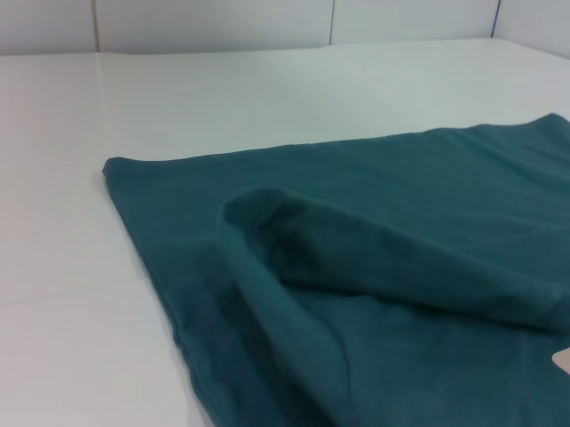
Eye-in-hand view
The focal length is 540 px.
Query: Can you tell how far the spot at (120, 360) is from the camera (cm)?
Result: 28.2 centimeters
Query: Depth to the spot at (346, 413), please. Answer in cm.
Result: 25.6 centimeters
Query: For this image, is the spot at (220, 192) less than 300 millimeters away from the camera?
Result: No
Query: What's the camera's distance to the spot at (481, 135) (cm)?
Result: 60.4 centimeters
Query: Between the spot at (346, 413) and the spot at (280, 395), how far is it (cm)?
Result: 3.2 centimeters
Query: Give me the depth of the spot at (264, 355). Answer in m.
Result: 0.286 meters
